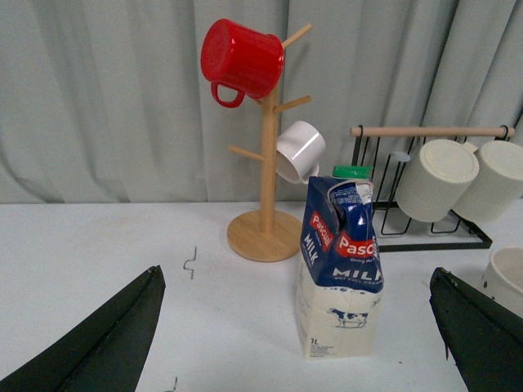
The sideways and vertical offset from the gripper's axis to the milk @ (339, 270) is 5.6 cm to the right and 11.7 cm down.
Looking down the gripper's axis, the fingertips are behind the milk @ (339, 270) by 12.8 cm.
